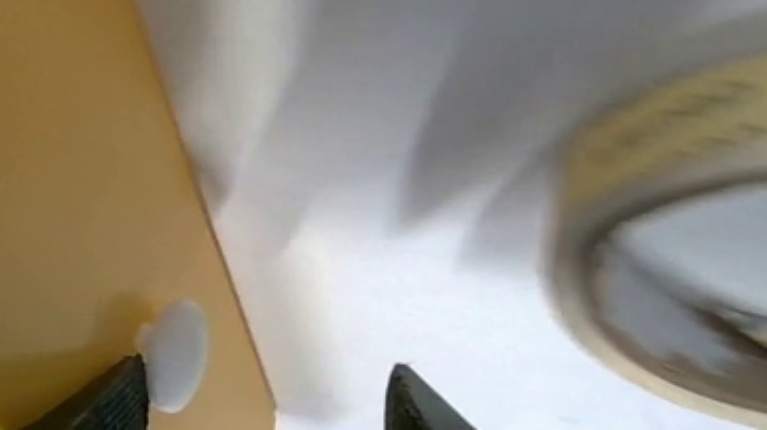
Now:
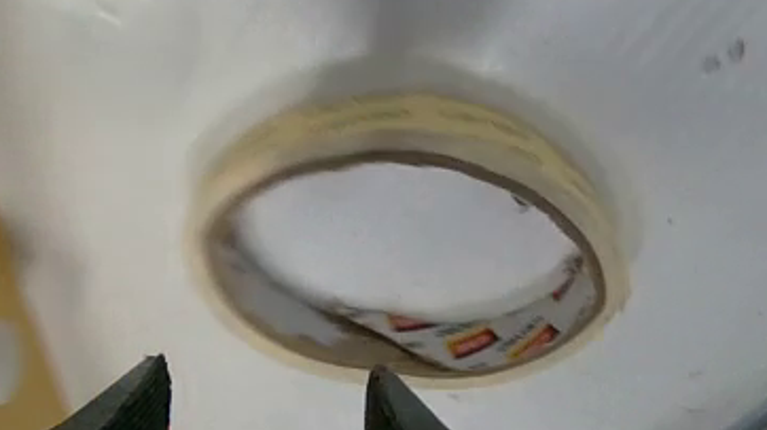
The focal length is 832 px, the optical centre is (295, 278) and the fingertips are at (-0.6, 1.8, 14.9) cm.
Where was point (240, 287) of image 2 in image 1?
[603, 289]
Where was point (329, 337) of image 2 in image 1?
[714, 360]
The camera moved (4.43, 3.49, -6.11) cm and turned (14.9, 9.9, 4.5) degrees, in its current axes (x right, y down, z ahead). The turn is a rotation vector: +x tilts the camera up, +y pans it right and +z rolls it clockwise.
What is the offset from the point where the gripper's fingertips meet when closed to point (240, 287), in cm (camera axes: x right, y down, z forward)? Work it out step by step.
Match in image 1: (603, 289)
Lens distortion: small
Without the rotation = (603, 289) rotated by (-14.9, -9.9, -4.5) degrees = (463, 487)
Shift in x = 463 − 240 = 223 px
Pixels from centre = 463 − 295 = 168 px
Depth = (focal length × move right − pixels from centre × move ahead) / shift = (832 × 4.43 − 168 × (-6.11)) / 223 = (3685.76 − (-1026.48)) / 223 = 4712.24 / 223 = 21.1 cm
Right of the camera = (x − centre x) × depth / focal length = (240 − 295) × 21.1 / 832 = -1.4 cm
Down from the camera = (y − centre y) × depth / focal length = (287 − 278) × 21.1 / 832 = 0.2 cm
From the fingertips = (right, down, depth) − fingertips = (-1.4, 0.2, 21.1) − (-0.6, 1.8, 14.9) = (-0.8, -1.6, 6.2) cm
Would the fingertips close on that exact spot? no
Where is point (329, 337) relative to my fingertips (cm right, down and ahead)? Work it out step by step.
Match in image 1: (714, 360)
Lens distortion: small
Without the rotation = (714, 360) rotated by (-14.9, -9.9, -4.5) degrees = (577, 547)
Shift in x = 577 − 329 = 248 px
Pixels from centre = 577 − 295 = 282 px
Depth = (focal length × move right − pixels from centre × move ahead) / shift = (832 × 4.43 − 282 × (-6.11)) / 248 = (3685.76 − (-1723.02)) / 248 = 5408.78 / 248 = 21.8 cm
Right of the camera = (x − centre x) × depth / focal length = (329 − 295) × 21.8 / 832 = 0.9 cm
Down from the camera = (y − centre y) × depth / focal length = (337 − 278) × 21.8 / 832 = 1.5 cm
From the fingertips = (right, down, depth) − fingertips = (0.9, 1.5, 21.8) − (-0.6, 1.8, 14.9) = (1.5, -0.3, 6.9) cm
Would the fingertips close on that exact spot? no
